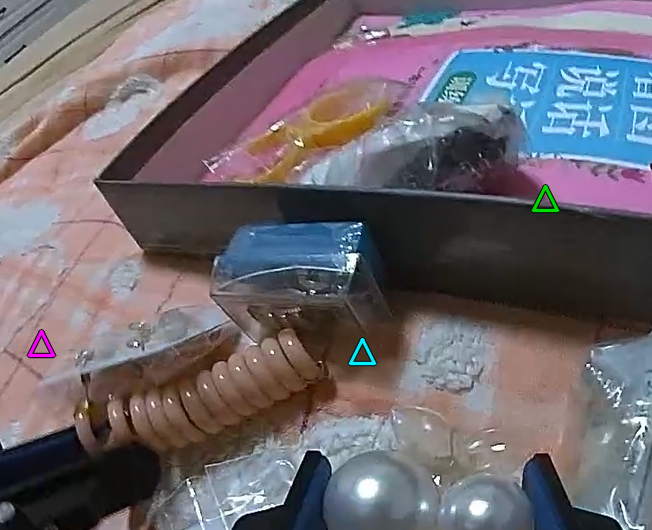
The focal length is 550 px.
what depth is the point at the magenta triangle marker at The depth of the point at the magenta triangle marker is 8.7 inches.
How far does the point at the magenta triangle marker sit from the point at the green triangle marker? The estimated distance from the point at the magenta triangle marker to the point at the green triangle marker is 8.3 inches.
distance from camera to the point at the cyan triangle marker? Relative to the camera, the point at the cyan triangle marker sits at a depth of 6.1 inches.
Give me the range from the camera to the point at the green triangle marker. The point at the green triangle marker has a depth from the camera of 6.6 inches.
